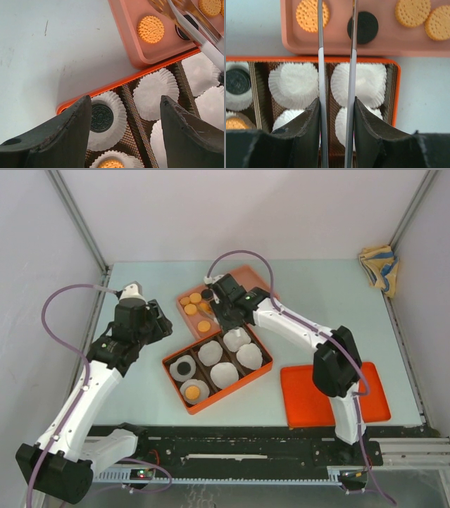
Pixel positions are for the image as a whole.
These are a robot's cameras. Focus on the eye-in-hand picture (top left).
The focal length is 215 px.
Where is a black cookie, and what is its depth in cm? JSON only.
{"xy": [102, 117], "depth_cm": 34.3}
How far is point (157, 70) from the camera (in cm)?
36.2
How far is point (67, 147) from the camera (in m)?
0.088
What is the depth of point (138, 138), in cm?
35.0
